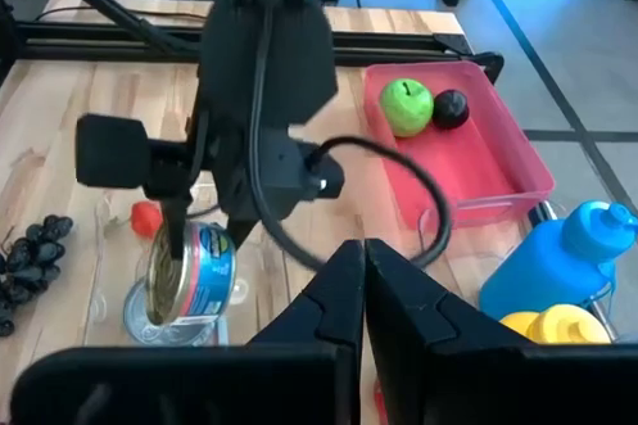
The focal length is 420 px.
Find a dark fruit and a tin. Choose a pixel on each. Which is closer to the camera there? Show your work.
Dark fruit: pixel (449, 117), depth ≈ 61.3 cm
Tin: pixel (189, 284), depth ≈ 29.9 cm
Compare the depths: 29.9 < 61.3
Answer: tin
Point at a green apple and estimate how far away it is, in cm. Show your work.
Position in the image: (406, 99)
Edge pixels: (396, 80), (420, 130)
Span in the image = √((420 - 396)² + (130 - 80)²) = 55 px
Actual span ≈ 7.7 cm
Depth = focal length · actual span / span in the image = 420 · 7.7 / 55 = 58.8 cm
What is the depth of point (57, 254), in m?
0.415
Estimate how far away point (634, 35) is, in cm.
271.9
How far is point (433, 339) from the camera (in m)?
0.060
